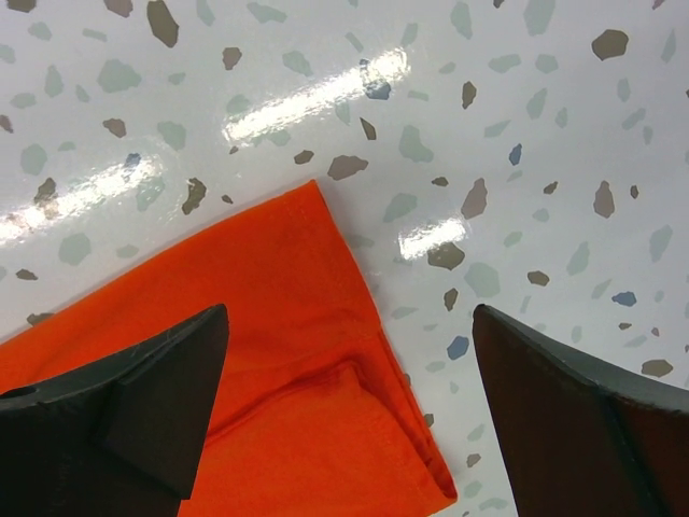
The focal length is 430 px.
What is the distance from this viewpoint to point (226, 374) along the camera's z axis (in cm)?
24.3

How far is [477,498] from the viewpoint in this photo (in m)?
0.28

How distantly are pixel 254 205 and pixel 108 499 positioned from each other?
6.41 inches

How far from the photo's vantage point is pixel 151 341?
107 millimetres

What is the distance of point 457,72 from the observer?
21.3 cm

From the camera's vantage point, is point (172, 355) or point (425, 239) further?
point (425, 239)

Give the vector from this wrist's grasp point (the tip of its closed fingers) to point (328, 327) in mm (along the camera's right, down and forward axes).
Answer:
(-12, 17, 90)

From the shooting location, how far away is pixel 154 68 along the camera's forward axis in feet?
0.66

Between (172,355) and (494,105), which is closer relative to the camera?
(172,355)

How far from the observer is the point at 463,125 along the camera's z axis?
0.22m

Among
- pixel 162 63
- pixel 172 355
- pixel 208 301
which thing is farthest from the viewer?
pixel 208 301

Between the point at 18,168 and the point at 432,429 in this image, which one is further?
the point at 432,429

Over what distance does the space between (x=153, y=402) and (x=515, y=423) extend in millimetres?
90

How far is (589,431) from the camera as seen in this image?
77 mm

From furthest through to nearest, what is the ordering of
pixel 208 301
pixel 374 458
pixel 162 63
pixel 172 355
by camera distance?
pixel 374 458, pixel 208 301, pixel 162 63, pixel 172 355

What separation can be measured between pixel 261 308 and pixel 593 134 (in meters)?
0.20

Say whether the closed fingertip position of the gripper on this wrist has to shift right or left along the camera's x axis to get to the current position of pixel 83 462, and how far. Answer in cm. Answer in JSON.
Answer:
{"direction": "left", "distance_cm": 4.4}

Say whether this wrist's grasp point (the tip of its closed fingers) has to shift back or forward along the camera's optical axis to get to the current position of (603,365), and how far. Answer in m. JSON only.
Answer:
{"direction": "back", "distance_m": 0.058}

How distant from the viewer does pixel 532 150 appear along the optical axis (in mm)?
226

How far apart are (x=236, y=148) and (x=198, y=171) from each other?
0.02 metres

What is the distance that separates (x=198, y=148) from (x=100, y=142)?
48 millimetres

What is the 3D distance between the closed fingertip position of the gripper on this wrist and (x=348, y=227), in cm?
8.8

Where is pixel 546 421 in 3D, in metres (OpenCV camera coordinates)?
(0.043, 0.035, 0.094)

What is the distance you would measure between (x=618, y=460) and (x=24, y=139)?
0.26 meters

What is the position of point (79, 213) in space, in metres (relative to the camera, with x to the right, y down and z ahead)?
(-0.142, -0.027, 0.217)

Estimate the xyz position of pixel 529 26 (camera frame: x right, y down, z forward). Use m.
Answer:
(0.088, -0.120, 0.210)

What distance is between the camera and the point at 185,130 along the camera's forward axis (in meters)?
0.21
